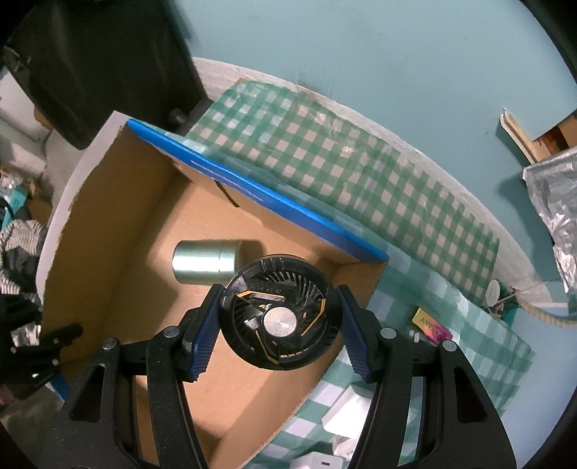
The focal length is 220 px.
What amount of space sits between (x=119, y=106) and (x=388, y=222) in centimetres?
93.7

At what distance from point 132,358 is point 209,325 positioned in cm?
3.7

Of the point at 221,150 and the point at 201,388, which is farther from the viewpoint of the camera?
the point at 221,150

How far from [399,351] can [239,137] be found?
2.230 ft

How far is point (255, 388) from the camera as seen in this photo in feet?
0.660

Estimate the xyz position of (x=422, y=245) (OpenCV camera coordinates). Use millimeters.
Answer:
(420, 37, 558)

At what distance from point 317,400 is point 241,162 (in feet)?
0.947

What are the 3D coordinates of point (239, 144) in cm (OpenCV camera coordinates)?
(-12.1, -26.8, 62.8)

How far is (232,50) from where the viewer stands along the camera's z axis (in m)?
0.550

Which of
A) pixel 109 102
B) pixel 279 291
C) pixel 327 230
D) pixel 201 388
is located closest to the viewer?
pixel 279 291

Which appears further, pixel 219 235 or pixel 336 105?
pixel 336 105

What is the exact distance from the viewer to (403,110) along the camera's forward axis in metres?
0.455

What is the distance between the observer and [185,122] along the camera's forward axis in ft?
2.703

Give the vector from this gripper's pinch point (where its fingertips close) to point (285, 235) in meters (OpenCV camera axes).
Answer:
(0.004, -0.034, 0.089)

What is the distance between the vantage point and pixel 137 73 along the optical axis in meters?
0.489

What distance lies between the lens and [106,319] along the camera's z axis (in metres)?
0.213

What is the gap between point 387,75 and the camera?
38.8 centimetres

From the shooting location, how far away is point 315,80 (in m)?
0.542

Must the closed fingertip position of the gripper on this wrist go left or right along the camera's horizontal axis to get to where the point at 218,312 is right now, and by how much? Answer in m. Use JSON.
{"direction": "left", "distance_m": 0.031}

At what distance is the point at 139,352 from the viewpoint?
0.065 meters

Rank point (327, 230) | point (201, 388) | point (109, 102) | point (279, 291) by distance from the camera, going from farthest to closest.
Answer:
point (109, 102)
point (201, 388)
point (327, 230)
point (279, 291)

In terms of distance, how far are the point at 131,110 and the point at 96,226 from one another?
70.6 centimetres

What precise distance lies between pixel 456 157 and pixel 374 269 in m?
0.599

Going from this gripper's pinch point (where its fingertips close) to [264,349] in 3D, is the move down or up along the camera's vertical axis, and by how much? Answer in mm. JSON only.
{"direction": "down", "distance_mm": 19}

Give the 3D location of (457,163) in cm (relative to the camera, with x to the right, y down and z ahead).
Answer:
(51.5, -20.2, 46.7)

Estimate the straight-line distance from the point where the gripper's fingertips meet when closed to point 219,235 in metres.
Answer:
0.125

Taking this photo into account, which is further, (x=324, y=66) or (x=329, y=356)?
(x=324, y=66)
